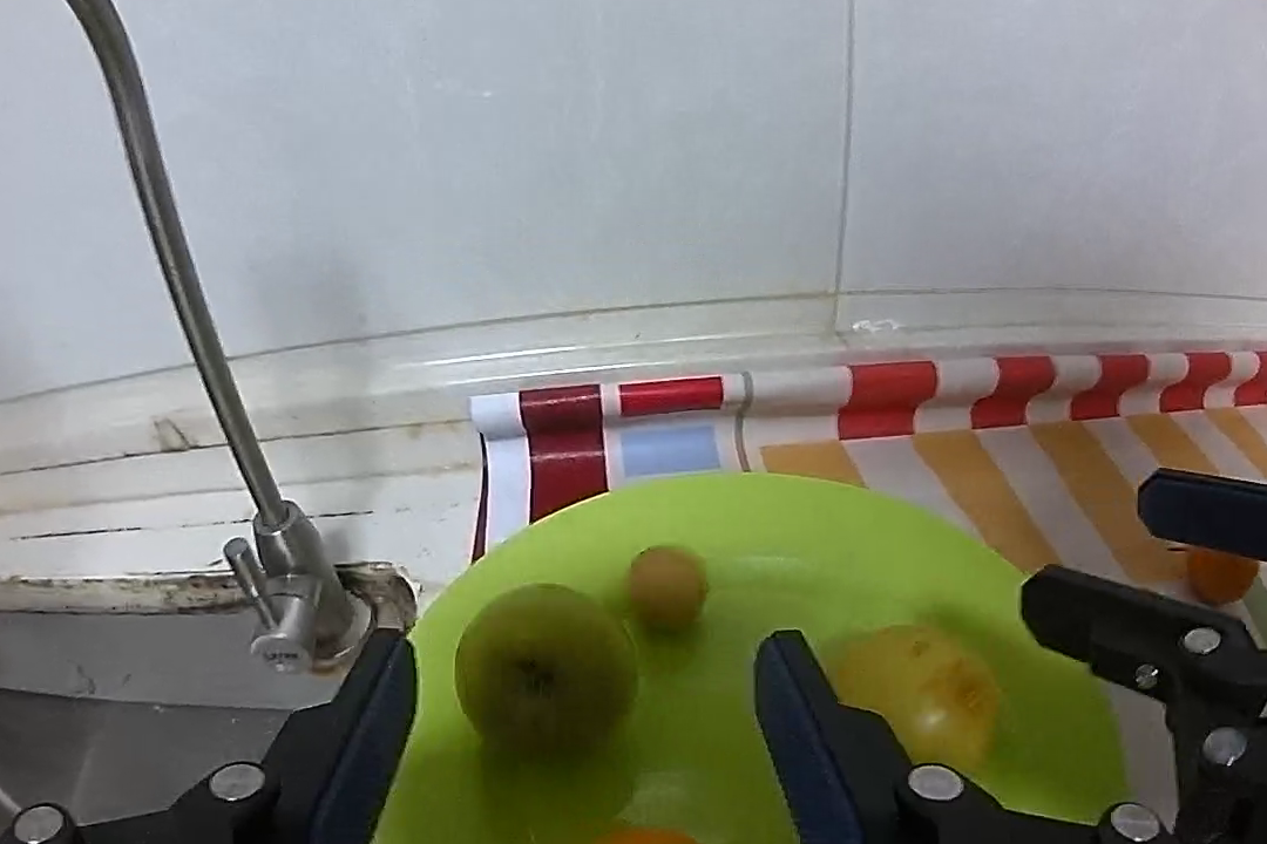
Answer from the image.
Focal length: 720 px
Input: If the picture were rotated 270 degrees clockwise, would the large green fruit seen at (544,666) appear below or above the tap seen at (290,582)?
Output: above
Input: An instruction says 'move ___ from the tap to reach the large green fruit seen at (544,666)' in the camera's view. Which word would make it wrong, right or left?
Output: left
